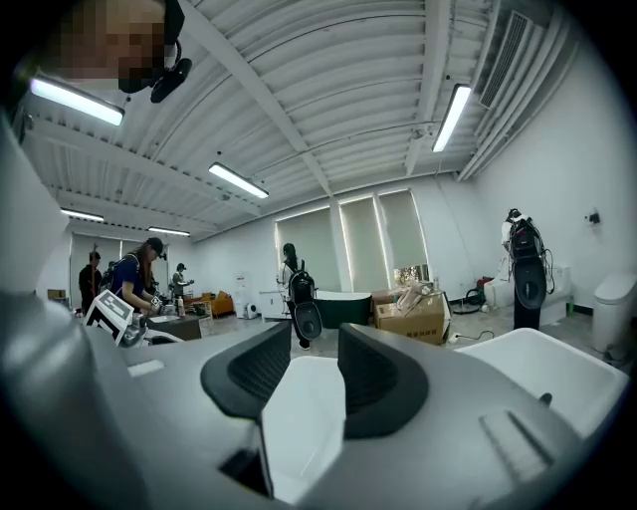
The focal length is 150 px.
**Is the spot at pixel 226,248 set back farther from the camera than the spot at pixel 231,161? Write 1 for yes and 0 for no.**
1

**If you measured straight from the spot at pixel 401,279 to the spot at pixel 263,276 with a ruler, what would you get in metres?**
3.41 m

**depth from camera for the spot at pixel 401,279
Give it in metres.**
2.85 m

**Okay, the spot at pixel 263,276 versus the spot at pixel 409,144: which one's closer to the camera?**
The spot at pixel 409,144

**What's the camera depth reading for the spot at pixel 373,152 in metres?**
2.30 m

